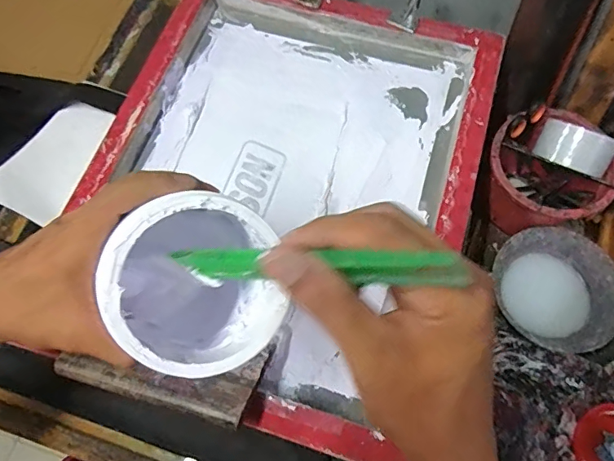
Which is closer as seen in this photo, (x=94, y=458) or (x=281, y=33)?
(x=94, y=458)

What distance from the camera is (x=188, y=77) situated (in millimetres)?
595

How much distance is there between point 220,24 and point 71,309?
47.6 cm

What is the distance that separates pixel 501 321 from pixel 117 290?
1.711 ft

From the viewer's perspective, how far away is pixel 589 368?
585 mm

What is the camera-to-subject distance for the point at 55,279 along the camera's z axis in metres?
0.27

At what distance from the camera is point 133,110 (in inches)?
21.19

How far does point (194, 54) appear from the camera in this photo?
0.60m

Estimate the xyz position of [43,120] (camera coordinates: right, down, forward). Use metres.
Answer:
(-0.328, -0.137, 0.585)

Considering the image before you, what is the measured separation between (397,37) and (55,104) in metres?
0.44

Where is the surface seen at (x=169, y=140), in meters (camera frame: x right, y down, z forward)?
(-0.166, -0.108, 0.564)

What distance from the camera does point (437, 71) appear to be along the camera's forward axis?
0.58 m

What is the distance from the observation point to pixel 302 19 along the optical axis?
59.8cm

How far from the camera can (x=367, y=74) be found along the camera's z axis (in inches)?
22.96

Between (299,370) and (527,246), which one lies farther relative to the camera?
(527,246)

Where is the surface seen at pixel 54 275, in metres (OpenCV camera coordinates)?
(-0.145, 0.026, 0.271)

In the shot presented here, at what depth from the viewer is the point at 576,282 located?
60.4cm

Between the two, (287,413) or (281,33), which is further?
(281,33)

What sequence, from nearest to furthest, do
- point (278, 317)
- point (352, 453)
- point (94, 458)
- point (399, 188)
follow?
point (278, 317) → point (352, 453) → point (94, 458) → point (399, 188)

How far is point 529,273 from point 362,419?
332 millimetres

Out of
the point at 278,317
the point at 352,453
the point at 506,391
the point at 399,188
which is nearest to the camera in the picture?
the point at 278,317

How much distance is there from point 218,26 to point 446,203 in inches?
15.25

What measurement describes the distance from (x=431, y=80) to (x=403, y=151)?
0.363 feet
